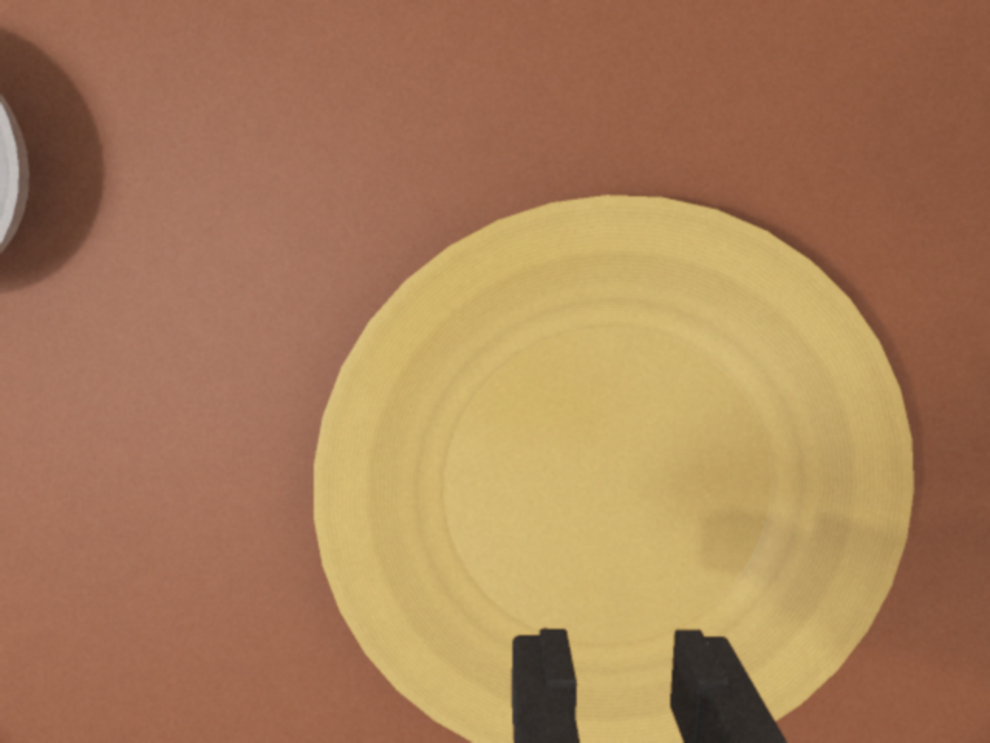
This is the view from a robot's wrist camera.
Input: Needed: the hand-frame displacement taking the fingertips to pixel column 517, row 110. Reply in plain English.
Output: You'd move 2.1cm to the left, 14.5cm up and 12.1cm forward.
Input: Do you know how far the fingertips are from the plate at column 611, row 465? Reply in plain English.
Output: 11.5cm away.
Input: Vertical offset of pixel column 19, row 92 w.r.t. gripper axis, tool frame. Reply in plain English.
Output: Around 15.1cm up, I think.
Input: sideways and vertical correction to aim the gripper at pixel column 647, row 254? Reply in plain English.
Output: 2.6cm to the right and 9.4cm up should do it.
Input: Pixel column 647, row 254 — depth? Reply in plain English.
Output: It's about 26.3cm away.
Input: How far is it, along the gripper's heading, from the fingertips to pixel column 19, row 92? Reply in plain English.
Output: Roughly 12.2cm ahead of the tips.
